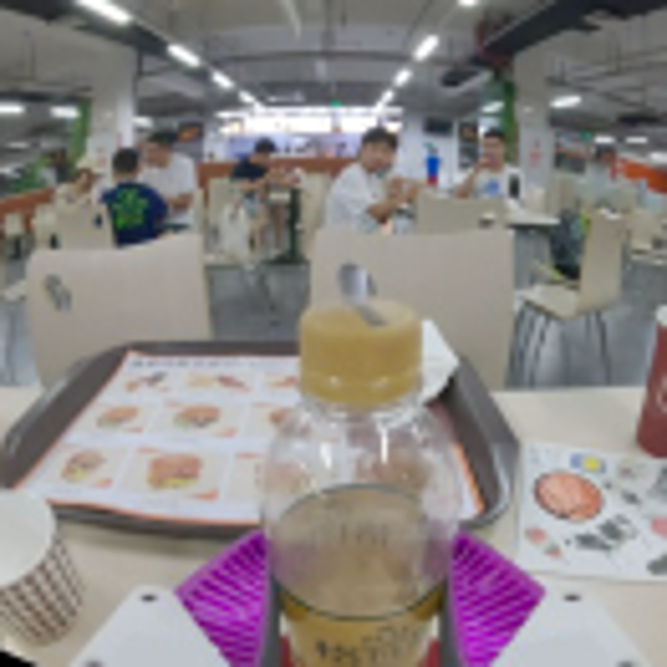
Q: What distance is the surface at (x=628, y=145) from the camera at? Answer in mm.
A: 6019 mm or so.
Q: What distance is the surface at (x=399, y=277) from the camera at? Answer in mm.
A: 665 mm or so.
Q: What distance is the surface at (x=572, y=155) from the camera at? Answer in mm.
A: 6281 mm or so.
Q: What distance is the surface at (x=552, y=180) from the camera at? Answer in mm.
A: 5667 mm or so.
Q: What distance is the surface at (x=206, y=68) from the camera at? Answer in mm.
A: 5767 mm or so.
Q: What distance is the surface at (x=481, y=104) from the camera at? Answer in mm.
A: 6788 mm or so.
